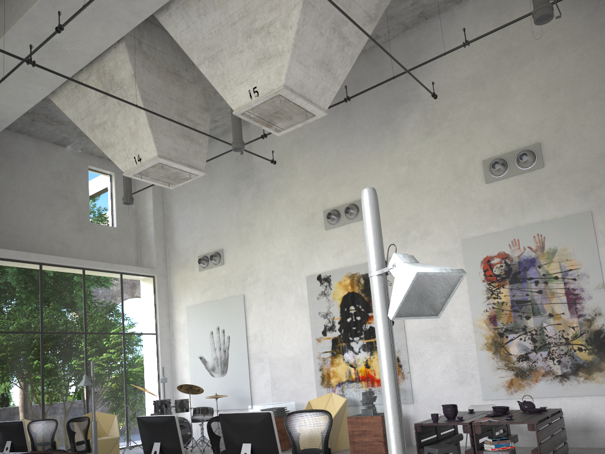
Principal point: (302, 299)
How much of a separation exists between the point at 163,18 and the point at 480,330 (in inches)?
310

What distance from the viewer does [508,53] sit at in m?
9.66

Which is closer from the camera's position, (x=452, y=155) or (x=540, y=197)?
(x=540, y=197)

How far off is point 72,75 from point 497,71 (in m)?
8.22

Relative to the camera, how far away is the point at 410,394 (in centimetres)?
1039

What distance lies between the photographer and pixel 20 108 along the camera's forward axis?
11260mm

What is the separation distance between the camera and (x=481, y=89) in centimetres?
993

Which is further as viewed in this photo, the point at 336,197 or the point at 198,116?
the point at 336,197

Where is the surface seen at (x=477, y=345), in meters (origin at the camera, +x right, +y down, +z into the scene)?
(3.26, 0.86, 9.65)

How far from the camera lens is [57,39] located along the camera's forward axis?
9185 millimetres

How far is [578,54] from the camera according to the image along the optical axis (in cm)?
893

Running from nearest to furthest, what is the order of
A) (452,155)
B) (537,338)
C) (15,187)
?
1. (537,338)
2. (452,155)
3. (15,187)

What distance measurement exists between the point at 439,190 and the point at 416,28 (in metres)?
3.56

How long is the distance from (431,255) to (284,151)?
15.8 ft

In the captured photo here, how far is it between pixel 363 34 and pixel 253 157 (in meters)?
5.45

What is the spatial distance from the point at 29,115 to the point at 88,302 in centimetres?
2195

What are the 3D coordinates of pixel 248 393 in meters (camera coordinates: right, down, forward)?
(-1.42, 2.49, 13.63)

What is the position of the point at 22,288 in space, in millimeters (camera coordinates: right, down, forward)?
(-16098, -600, 29799)

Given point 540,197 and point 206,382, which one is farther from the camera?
point 206,382

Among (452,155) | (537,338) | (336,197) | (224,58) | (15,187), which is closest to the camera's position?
(224,58)

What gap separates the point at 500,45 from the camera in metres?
9.76

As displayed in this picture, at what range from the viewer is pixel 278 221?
1282 cm

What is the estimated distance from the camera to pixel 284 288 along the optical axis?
1258 cm
